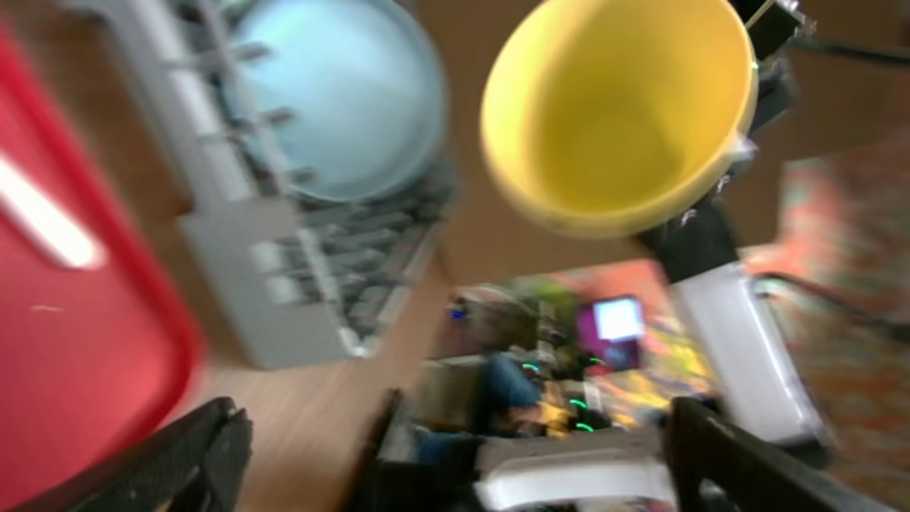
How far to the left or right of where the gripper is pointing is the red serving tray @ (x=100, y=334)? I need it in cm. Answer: left 23
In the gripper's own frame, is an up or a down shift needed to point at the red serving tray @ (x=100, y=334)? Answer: down
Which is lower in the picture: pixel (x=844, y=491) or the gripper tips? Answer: pixel (x=844, y=491)
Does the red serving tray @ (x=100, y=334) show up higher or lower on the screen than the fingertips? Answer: higher
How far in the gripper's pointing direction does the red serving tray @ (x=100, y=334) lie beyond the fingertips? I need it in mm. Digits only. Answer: 172
